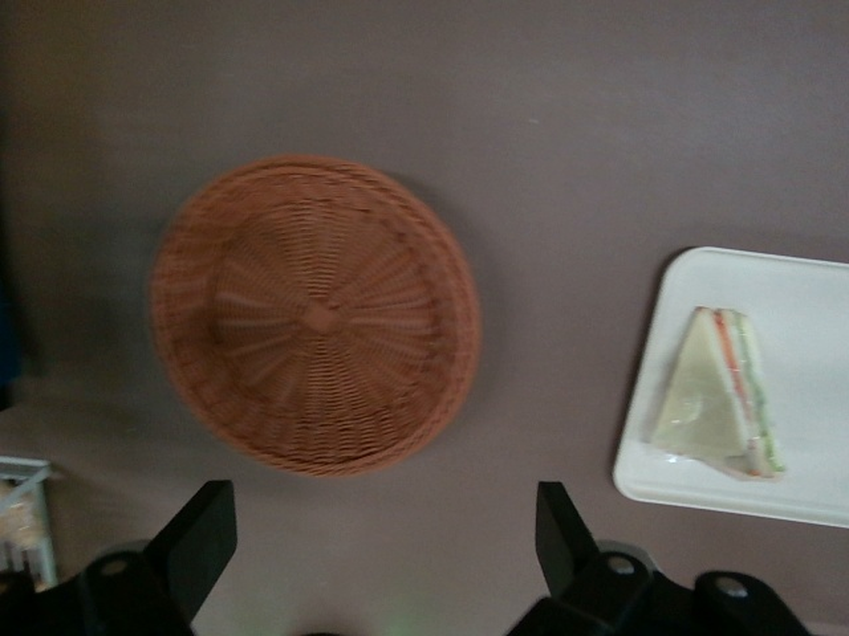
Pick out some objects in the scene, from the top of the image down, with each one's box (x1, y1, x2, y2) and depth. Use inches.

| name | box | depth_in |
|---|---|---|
| brown wicker basket | [151, 155, 480, 476] | 19.2 |
| white rectangular tray | [614, 248, 849, 527] | 18.3 |
| wrapped sandwich | [651, 307, 784, 478] | 19.7 |

